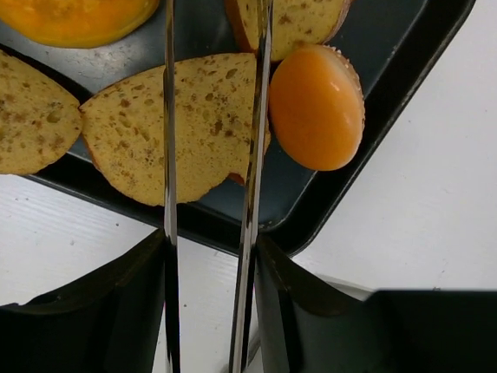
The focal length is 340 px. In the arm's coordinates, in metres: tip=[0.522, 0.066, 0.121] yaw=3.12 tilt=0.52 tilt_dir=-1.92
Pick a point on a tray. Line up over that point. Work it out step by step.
Tray: pixel (395, 31)
Going straight down, the gripper lands at: (193, 181)
Error right in the image ≈ 0.138 m
Error up in the image ≈ 0.091 m
Image right, in the arm's axes = (cos(yaw), sin(yaw)) = (cos(3.12), sin(3.12)) = (-1.000, 0.022)
Image up, in the arm's axes = (-sin(yaw), cos(yaw)) = (-0.022, -1.000)
Move = error right × image right + error up × image up = 0.138 × (-1.000, 0.022) + 0.091 × (-0.022, -1.000) = (-0.140, -0.088) m
New position = tip + move = (0.522, 0.066) + (-0.140, -0.088) = (0.382, -0.022) m
Length of the move = √((-0.140)² + (-0.088)²) = 0.165 m
Lined up to begin with (within 0.02 m)? 0.165 ≥ 0.02, so no
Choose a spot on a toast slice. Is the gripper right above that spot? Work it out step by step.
Toast slice: pixel (309, 15)
Going straight down, the gripper lands at: (193, 181)
Error right in the image ≈ 0.068 m
Error up in the image ≈ 0.096 m
Image right, in the arm's axes = (cos(yaw), sin(yaw)) = (cos(3.12), sin(3.12)) = (-1.000, 0.022)
Image up, in the arm's axes = (-sin(yaw), cos(yaw)) = (-0.022, -1.000)
Move = error right × image right + error up × image up = 0.068 × (-1.000, 0.022) + 0.096 × (-0.022, -1.000) = (-0.070, -0.095) m
New position = tip + move = (0.522, 0.066) + (-0.070, -0.095) = (0.452, -0.029) m
Length of the move = √((-0.070)² + (-0.095)²) = 0.118 m
Lined up (within 0.02 m)? 0.118 ≥ 0.02, so no
